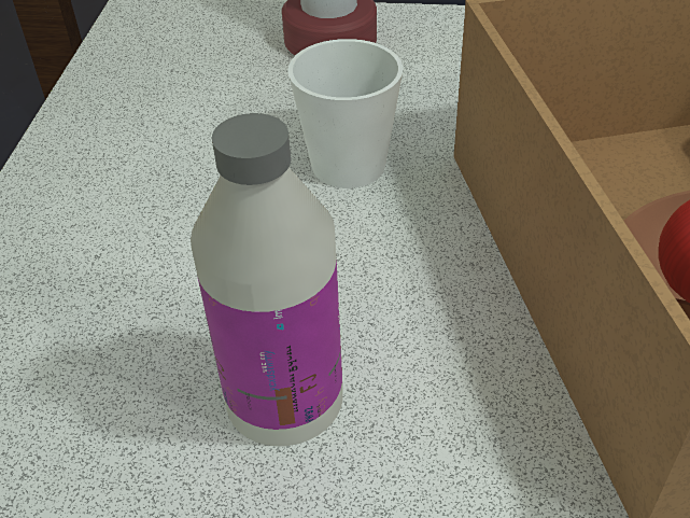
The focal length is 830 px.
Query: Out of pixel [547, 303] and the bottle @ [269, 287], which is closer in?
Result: The bottle @ [269, 287].
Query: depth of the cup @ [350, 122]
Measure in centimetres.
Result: 52.2 cm.
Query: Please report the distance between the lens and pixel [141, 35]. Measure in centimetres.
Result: 72.8 cm.
